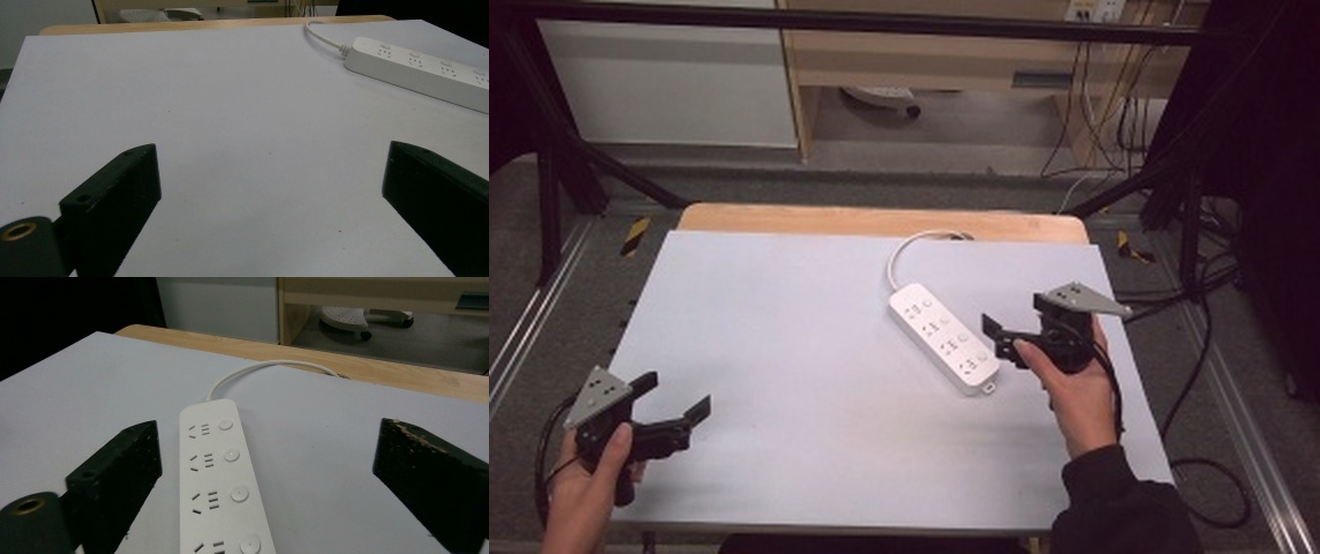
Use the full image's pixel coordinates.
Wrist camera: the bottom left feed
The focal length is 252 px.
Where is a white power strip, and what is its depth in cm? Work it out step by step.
Pixel: (222, 479)
Edges: (180, 477), (255, 476)
Apparent span = √((255 - 180)² + (477 - 476)²) = 75 px
True span ≈ 6.8 cm
Distance = focal length × true span / apparent span = 252 × 6.8 / 75 = 22.8 cm
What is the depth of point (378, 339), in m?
1.747
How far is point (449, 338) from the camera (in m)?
1.660
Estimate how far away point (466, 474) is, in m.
0.064
